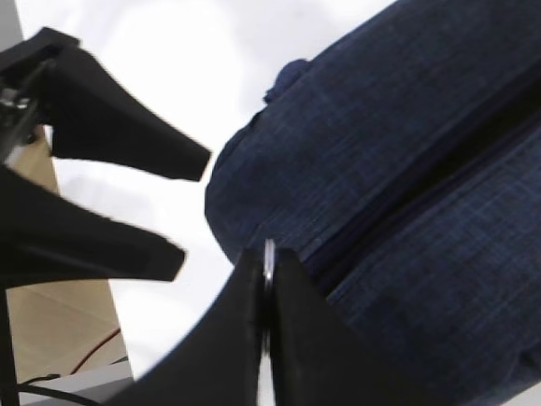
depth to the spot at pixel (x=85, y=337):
1135 millimeters
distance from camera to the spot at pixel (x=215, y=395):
63 millimeters
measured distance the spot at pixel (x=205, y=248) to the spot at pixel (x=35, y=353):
1023 millimeters
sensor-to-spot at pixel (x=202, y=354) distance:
74 millimeters
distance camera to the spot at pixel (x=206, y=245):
366 millimeters
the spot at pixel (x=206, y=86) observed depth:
431 millimeters
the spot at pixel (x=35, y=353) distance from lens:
1170 millimeters
